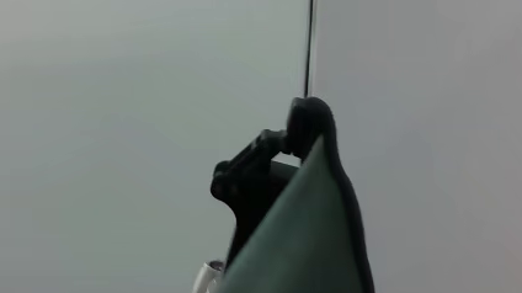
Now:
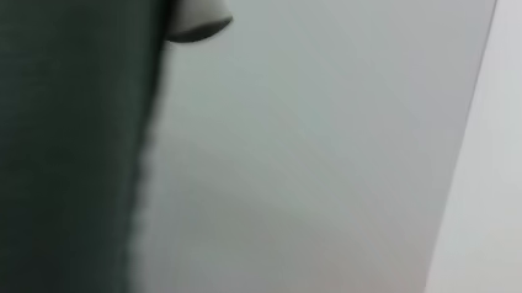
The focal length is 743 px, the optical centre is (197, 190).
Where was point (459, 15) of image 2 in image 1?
out of view
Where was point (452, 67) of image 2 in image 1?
out of view
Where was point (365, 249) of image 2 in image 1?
out of view
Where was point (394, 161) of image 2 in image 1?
out of view
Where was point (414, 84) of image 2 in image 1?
out of view
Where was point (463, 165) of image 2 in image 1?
out of view
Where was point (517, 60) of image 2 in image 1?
out of view
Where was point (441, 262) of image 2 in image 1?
out of view
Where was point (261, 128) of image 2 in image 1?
out of view
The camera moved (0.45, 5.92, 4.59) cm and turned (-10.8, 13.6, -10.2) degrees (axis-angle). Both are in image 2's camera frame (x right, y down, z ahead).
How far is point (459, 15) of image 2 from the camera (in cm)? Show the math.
Same point in image 1: out of view, so can't triangulate
Depth ≈ 82.4 cm
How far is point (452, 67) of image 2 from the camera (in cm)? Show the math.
Same point in image 1: out of view, so can't triangulate
Depth ≈ 82.3 cm
